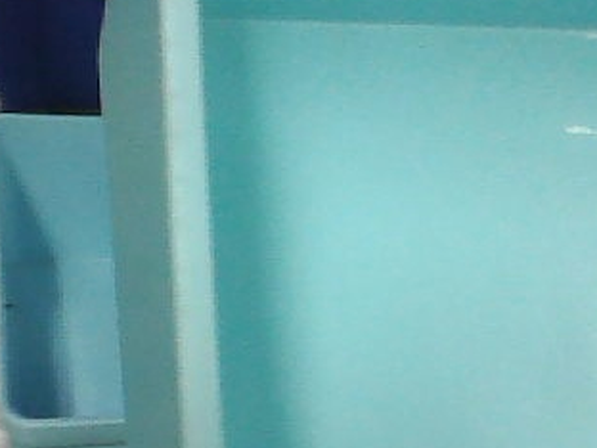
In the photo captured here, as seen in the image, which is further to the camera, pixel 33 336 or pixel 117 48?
pixel 33 336

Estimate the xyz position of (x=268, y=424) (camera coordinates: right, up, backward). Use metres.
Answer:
(-0.006, -0.041, -0.193)

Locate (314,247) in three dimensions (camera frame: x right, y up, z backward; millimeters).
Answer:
(4, -5, -217)

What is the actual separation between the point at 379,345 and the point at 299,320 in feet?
0.06

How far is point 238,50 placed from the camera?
0.23m

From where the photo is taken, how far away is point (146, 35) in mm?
150

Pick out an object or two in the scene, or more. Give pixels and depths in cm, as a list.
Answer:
- pale bin (469, 328): 21.9 cm

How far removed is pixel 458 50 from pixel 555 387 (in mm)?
88

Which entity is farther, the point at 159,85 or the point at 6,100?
the point at 6,100

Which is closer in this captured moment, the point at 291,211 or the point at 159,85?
the point at 159,85

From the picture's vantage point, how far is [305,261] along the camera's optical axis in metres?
0.21

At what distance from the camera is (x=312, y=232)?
0.716ft

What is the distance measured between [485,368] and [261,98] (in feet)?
0.27

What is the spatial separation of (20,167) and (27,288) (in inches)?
3.15

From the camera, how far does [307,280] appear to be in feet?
0.70

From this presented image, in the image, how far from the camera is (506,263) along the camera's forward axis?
229mm

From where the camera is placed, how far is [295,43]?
0.787ft

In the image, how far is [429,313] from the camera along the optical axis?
0.22 metres
